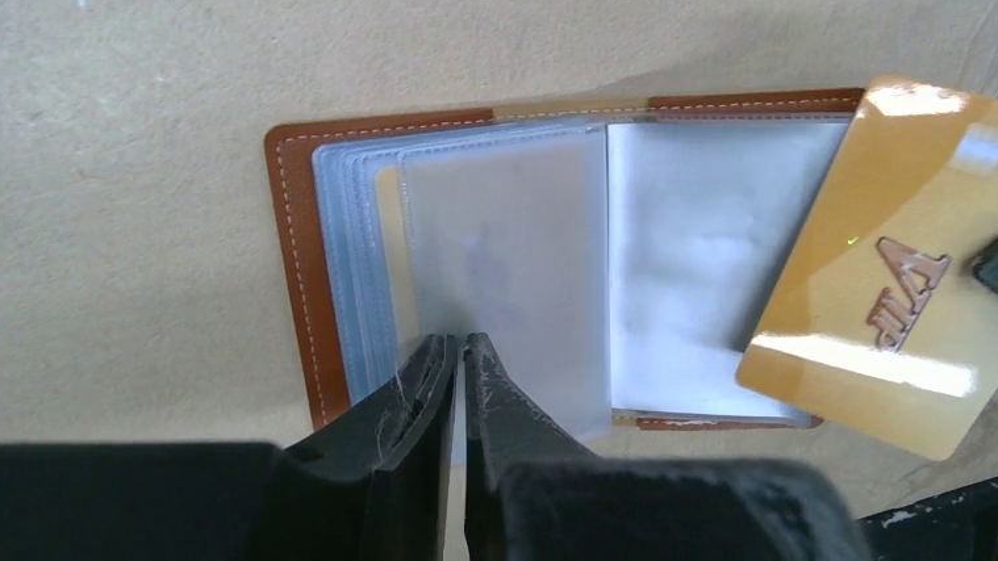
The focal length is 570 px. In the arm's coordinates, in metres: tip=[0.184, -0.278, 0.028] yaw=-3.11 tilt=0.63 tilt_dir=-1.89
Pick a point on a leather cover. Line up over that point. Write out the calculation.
Leather cover: pixel (292, 141)
Spot straight below the gripper: (446, 322)
Gap right in the picture: about -0.038 m
Gap up in the picture: about 0.052 m
Picture right, in the arm's axes = (cos(yaw), sin(yaw)) = (cos(-3.11), sin(-3.11)) = (-1.000, -0.032)
Picture up, in the arm's axes = (-sin(yaw), cos(yaw)) = (0.032, -1.000)
Move = gap right * picture right + gap up * picture up = -0.038 * (-1.000, -0.032) + 0.052 * (0.032, -1.000) = (0.040, -0.051) m
New position = tip + move = (0.184, -0.278) + (0.040, -0.051) = (0.224, -0.329) m
Length of the move = sqrt(0.040^2 + (-0.051)^2) = 0.065 m
Already lined up (within 0.02 m)? 0.065 >= 0.02, so no
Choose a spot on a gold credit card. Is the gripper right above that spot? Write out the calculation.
Gold credit card: pixel (888, 343)
Spot straight below the gripper: (446, 322)
Gap right in the picture: about 0.098 m
Gap up in the picture: about 0.007 m (measured parallel to the ground, though from here the point appears below the landing spot)
Picture right, in the arm's axes = (cos(yaw), sin(yaw)) = (cos(-3.11), sin(-3.11)) = (-1.000, -0.032)
Picture up, in the arm's axes = (-sin(yaw), cos(yaw)) = (0.032, -1.000)
Move = gap right * picture right + gap up * picture up = 0.098 * (-1.000, -0.032) + 0.007 * (0.032, -1.000) = (-0.098, -0.010) m
New position = tip + move = (0.184, -0.278) + (-0.098, -0.010) = (0.086, -0.288) m
Length of the move = sqrt((-0.098)^2 + (-0.010)^2) = 0.099 m
Lined up (within 0.02 m)? 0.099 >= 0.02, so no
